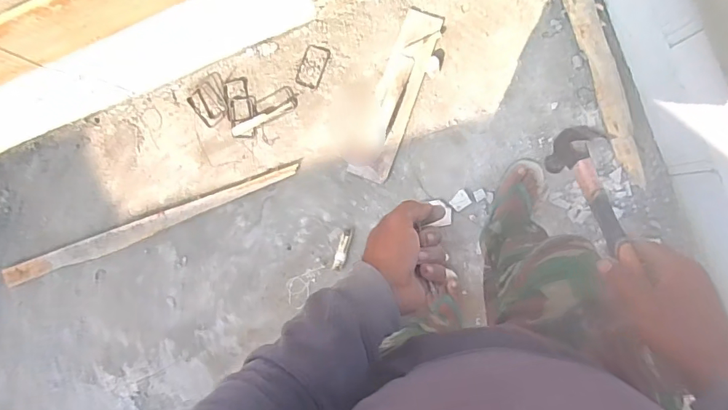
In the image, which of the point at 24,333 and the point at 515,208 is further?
the point at 24,333

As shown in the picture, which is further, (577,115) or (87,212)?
(87,212)

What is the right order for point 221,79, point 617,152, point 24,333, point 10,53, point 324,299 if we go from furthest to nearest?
point 24,333, point 221,79, point 617,152, point 10,53, point 324,299

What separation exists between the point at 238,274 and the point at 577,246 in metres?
1.014

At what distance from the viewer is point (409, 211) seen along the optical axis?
0.504 m

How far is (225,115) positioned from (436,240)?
108.4 centimetres

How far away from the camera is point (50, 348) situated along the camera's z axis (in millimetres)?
1555

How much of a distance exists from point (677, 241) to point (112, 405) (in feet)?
5.675

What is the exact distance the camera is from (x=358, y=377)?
1.395ft

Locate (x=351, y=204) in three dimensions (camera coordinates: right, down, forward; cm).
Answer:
(-3.8, -0.1, 140.4)

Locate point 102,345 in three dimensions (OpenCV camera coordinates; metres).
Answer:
(-0.846, 0.452, 1.512)

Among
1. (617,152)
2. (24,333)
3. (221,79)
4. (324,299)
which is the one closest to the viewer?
(324,299)

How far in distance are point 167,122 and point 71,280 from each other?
601mm

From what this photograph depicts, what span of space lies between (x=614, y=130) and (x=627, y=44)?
226 mm

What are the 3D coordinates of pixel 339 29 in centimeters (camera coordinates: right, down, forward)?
(-7.2, -51.7, 138.1)

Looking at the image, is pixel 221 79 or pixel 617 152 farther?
pixel 221 79

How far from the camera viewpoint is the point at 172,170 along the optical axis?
4.818 feet

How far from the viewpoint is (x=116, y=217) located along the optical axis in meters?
1.483

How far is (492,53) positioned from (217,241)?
979 millimetres

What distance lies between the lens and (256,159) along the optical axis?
141.7cm

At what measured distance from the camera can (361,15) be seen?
136.6 centimetres

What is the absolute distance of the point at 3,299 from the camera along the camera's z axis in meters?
1.582

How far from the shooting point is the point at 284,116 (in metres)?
1.404
